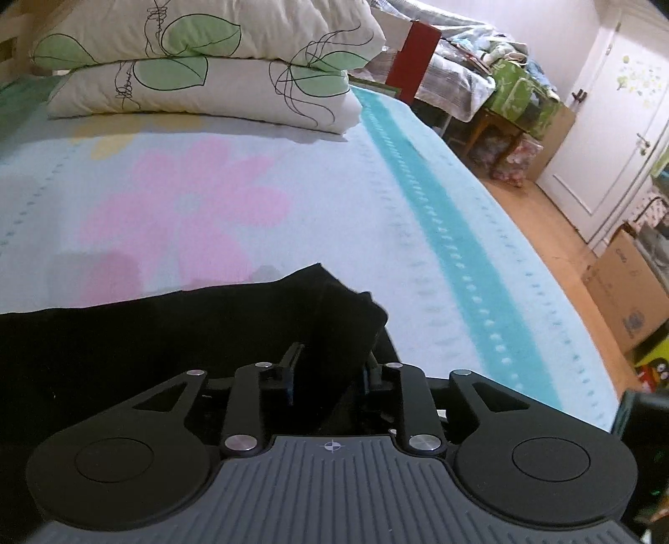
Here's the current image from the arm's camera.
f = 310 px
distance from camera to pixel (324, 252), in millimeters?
Pixel (324, 252) sits about 301 mm away.

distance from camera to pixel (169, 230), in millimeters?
Pixel (169, 230) sits about 263 mm away.

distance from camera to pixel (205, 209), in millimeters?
Pixel (205, 209) sits about 294 mm away.

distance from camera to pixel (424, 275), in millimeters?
Pixel (424, 275) sits about 331 mm away.

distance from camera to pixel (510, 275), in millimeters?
Pixel (510, 275) sits about 397 mm away.

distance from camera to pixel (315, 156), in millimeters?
Pixel (315, 156) sits about 430 mm away.

